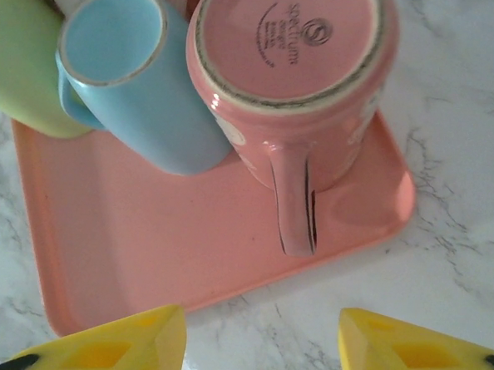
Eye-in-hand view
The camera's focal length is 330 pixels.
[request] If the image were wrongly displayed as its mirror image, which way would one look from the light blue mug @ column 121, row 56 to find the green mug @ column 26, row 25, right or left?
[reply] right
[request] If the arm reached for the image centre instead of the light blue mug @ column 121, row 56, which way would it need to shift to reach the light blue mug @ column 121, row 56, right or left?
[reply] left
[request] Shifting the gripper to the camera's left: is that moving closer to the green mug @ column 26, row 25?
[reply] yes
